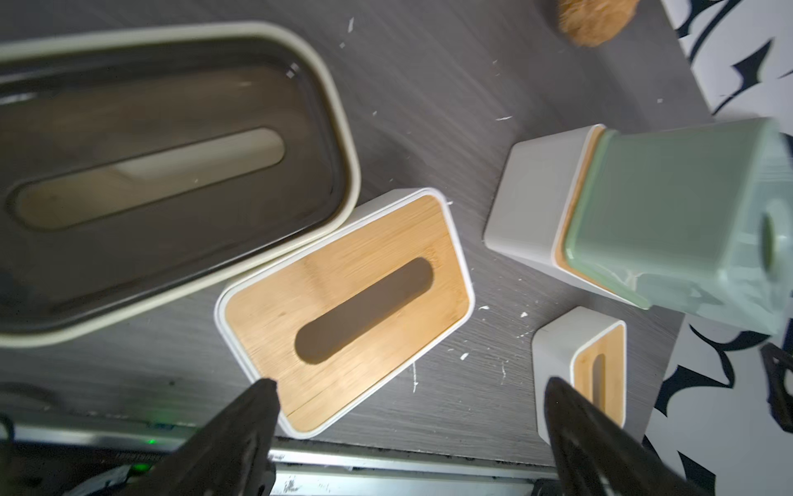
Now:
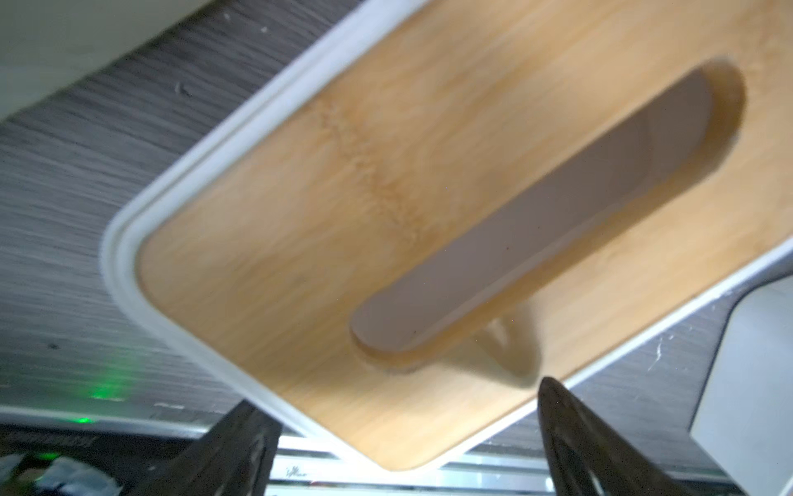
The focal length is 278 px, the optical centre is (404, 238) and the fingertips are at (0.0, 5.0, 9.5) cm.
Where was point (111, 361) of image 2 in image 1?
[201, 392]
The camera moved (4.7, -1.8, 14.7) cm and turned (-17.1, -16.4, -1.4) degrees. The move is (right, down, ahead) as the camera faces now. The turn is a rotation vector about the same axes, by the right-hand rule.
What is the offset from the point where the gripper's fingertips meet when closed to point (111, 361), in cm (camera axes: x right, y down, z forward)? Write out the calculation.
Same point in image 1: (201, 392)
Lens distortion: small
With the camera's turn undone = (201, 392) rotated by (17.1, 16.4, 1.4) degrees = (315, 280)
Shift in x = 315 - 111 = 204 px
Pixels from centre = 315 - 404 = -89 px
Depth = (focal length × move right - pixels from centre × move ahead) / shift = (278 × 4.7 - (-89) × 14.7) / 204 = (1306.6 - (-1308.3)) / 204 = 2614.9 / 204 = 12.8 cm
Right of the camera ≈ -13.5 cm
Down from the camera ≈ 5.3 cm
From the fingertips = (right, down, depth) - fingertips = (-13.5, 5.3, 12.8) - (0.0, 5.0, 9.5) = (-13.5, 0.3, 3.3) cm
Between the fingers? no
